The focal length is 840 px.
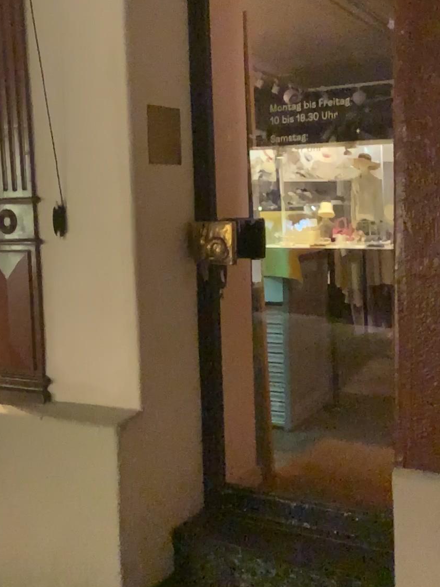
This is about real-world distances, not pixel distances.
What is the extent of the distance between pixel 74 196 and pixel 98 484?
0.97 meters

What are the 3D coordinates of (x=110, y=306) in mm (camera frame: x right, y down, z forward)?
(-377, 44, 2889)

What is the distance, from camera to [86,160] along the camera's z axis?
285 cm

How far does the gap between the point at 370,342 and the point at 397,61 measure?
117 inches

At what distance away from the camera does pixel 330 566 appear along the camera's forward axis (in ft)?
9.11

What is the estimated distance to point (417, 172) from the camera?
7.09 ft

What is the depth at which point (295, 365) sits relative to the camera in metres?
4.79

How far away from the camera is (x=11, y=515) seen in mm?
3029

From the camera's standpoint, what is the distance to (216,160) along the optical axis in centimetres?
315

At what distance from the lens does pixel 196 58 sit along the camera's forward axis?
3026 mm

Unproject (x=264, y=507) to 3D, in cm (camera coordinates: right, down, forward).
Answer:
(16, 77, 314)

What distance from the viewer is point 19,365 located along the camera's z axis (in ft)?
10.2

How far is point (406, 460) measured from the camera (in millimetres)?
2237

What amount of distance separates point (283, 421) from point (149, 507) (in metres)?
1.45

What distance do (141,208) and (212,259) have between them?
366 millimetres

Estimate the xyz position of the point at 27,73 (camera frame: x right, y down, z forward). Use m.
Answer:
(-0.69, -0.79, 2.95)
